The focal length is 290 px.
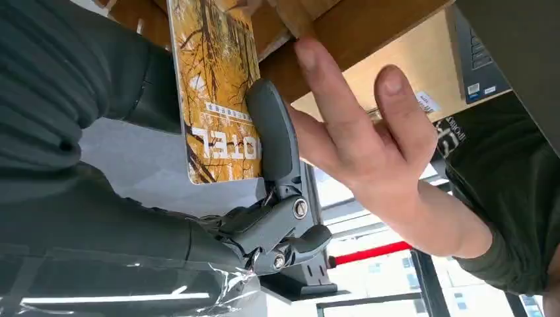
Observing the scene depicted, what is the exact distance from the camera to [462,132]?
71.5 cm

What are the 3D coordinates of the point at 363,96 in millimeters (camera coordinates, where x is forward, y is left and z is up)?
(450, -131, 101)

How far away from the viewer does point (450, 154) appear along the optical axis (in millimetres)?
747

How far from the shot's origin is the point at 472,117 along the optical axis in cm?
69.2

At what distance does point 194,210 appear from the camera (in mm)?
2856

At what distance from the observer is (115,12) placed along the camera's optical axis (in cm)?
20.1

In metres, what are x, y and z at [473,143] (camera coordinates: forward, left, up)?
(0.681, -0.465, 0.041)

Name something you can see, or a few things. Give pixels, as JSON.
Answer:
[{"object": "card", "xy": [217, 92]}]

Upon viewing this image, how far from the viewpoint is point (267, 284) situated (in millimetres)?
1129

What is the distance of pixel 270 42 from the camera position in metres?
0.205

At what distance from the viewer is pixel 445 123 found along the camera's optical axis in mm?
756
